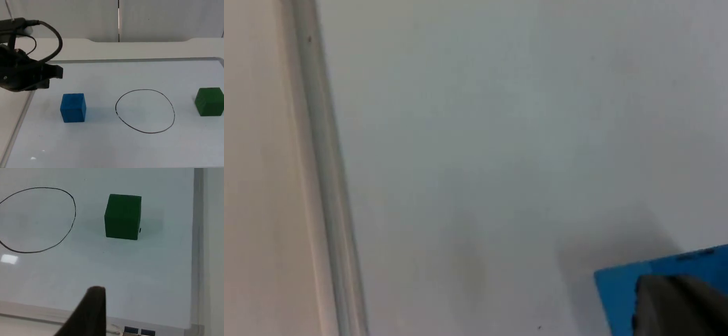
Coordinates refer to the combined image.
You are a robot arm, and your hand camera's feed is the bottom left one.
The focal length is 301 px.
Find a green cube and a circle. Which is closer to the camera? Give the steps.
Green cube: pixel (123, 216), depth ≈ 42.6 cm
Circle: pixel (33, 219), depth ≈ 50.3 cm
Comparison: 42.6 < 50.3
Closer to the camera: green cube
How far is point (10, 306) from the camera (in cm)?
40.4
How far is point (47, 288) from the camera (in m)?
0.418
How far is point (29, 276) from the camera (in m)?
0.432
